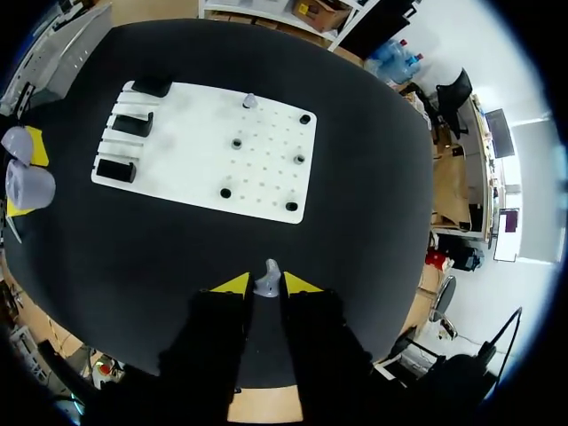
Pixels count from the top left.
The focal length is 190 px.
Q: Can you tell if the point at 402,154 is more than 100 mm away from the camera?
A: yes
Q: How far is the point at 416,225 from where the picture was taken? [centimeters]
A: 32.0
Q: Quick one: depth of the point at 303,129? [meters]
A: 0.237
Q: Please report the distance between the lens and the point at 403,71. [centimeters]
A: 95.9
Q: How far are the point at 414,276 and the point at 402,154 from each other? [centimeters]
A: 27.8
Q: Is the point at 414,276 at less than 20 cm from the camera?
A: no
